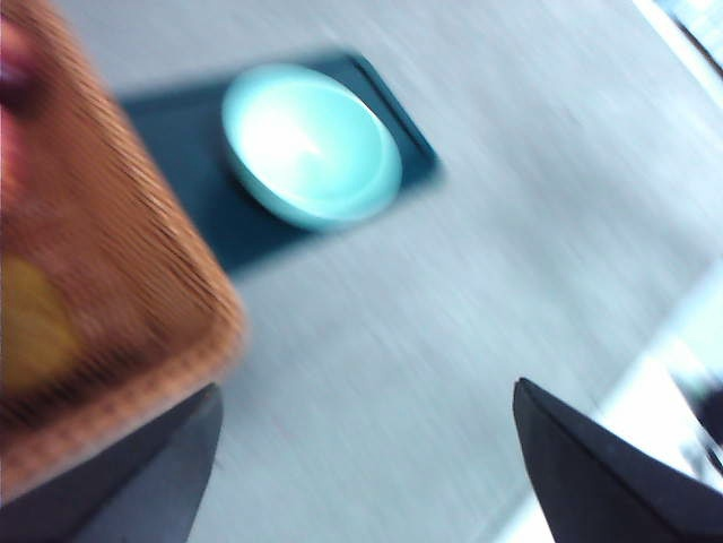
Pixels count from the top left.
So is the point at (514, 479) further from the camera than 91 centimetres, would you say? True or false?
False

So is the point at (584, 463) further from the camera than 5.9 centimetres, would you say? True or false?
True

So is the point at (349, 183) further from the camera than 18 centimetres, would you say? True or false?
True

So is the point at (192, 143) further from the camera than 80 centimetres, would you say? True or false?
False

